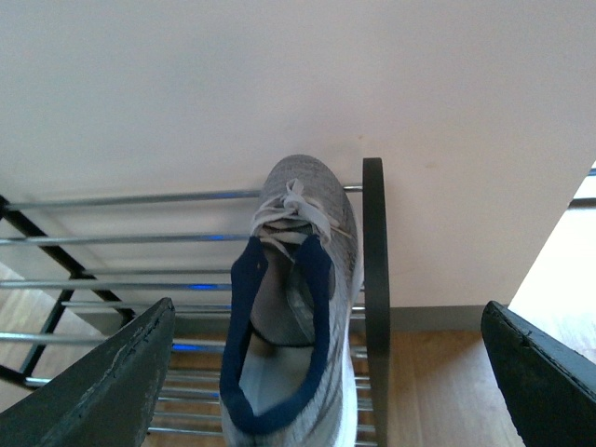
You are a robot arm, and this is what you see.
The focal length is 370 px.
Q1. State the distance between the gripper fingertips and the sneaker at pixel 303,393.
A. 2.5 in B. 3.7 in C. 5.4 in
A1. B

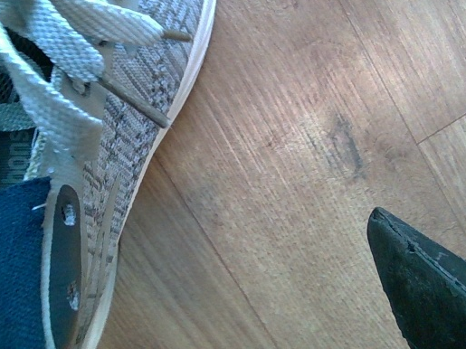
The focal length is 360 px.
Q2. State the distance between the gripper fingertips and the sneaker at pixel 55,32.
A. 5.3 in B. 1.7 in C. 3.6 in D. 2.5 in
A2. D

